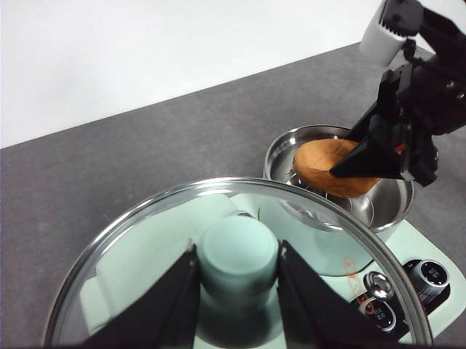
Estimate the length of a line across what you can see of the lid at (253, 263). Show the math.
Actual span ≈ 15.5 cm
Opposite edges: (76, 263), (398, 263)
Span in the image = 398 - 76 = 322 px
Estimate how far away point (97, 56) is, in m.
0.553
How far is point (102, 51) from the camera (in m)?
0.552
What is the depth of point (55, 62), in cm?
52.3
